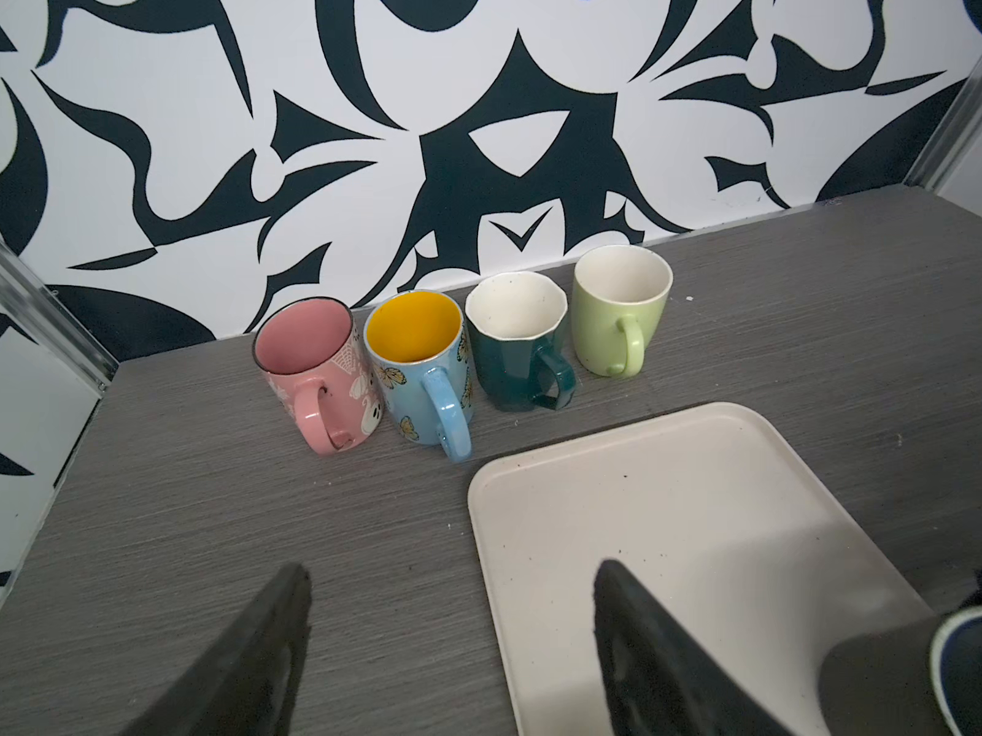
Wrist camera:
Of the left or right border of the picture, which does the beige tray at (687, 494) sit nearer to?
right
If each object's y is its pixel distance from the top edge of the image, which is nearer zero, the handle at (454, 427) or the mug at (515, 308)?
the mug
